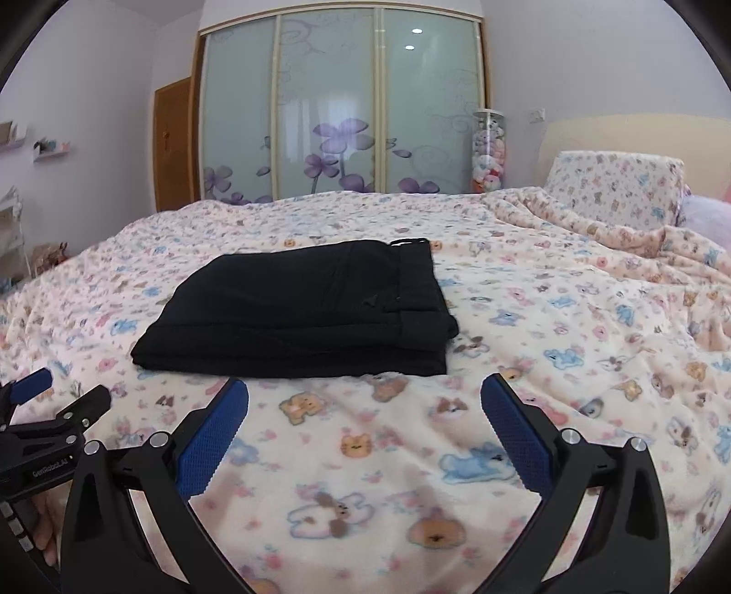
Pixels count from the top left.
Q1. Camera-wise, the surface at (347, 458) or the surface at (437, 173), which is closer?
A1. surface at (347, 458)

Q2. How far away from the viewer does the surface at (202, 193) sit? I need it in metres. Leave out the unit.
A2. 2.11

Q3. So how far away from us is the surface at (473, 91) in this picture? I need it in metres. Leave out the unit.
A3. 1.73

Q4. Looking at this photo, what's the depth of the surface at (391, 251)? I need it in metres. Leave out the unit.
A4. 0.35

